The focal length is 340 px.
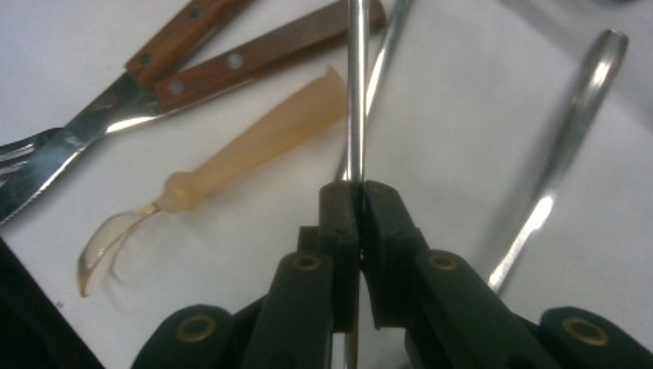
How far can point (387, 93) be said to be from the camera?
136mm

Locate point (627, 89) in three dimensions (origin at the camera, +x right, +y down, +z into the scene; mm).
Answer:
(113, -36, 125)

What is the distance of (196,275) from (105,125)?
0.075 meters

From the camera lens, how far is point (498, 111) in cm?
13.0

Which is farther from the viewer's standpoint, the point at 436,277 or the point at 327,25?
the point at 327,25

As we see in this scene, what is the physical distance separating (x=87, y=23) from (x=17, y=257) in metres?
0.111

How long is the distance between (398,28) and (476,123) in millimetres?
50

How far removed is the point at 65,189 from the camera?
148 millimetres

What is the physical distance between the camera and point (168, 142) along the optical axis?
0.144 metres

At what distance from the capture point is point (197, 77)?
135 mm

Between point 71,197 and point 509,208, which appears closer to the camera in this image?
point 509,208

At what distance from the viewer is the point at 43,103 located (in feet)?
0.504

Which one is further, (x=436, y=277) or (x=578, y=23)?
(x=578, y=23)

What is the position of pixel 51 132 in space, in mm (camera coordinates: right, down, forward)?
(-122, -23, 148)

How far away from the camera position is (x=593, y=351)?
0.049 meters

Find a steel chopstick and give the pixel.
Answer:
[354, 85]

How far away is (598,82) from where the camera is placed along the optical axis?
12.6 cm

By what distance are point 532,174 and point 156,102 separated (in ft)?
0.500
